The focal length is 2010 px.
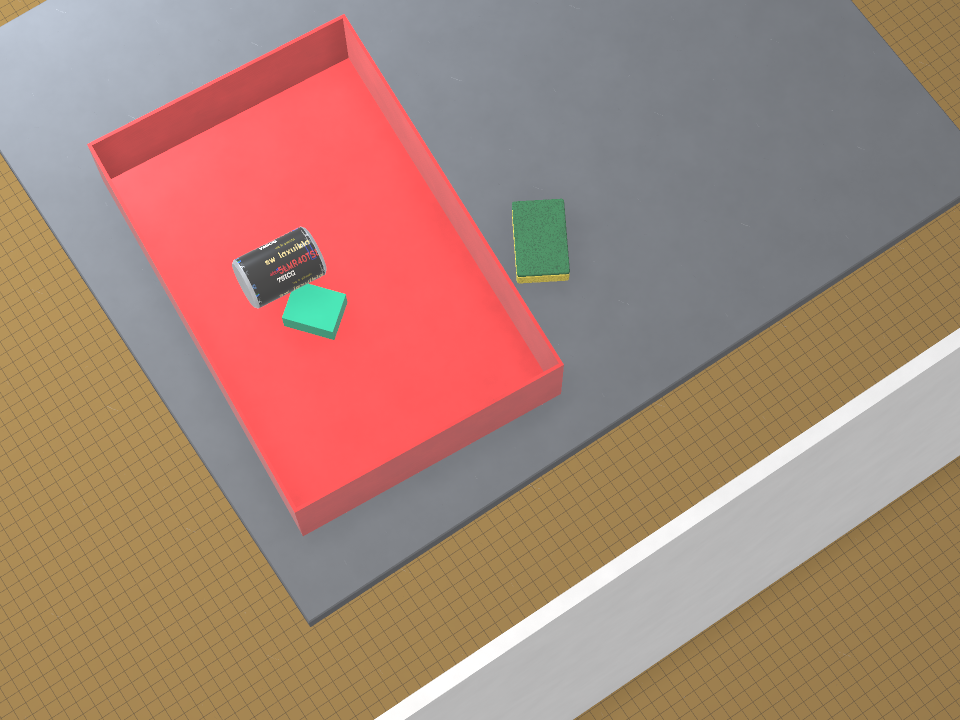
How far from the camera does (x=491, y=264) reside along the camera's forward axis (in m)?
2.712

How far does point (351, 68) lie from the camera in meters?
2.908

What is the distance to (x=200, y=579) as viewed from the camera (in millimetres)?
3392

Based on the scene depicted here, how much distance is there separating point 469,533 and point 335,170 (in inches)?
32.17

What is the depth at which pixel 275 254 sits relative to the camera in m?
2.699

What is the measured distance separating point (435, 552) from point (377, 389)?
2.369ft

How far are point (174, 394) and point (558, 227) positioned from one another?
57.7 centimetres

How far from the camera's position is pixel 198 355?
2766mm

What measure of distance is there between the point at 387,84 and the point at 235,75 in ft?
0.696

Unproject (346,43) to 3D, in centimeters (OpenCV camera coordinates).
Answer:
(-19.1, -45.2, 287.3)

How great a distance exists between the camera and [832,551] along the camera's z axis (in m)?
3.401

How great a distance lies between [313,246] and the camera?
2.707 metres

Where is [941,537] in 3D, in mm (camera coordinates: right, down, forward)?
(782, 301, 3408)

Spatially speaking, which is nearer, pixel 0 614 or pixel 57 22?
pixel 57 22

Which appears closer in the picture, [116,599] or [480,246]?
[480,246]

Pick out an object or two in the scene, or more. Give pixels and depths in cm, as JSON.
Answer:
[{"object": "sponge", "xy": [540, 241], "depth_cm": 278.6}, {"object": "can", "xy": [279, 267], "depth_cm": 269.5}]

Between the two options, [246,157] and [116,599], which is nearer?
[246,157]

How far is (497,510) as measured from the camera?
3.429m
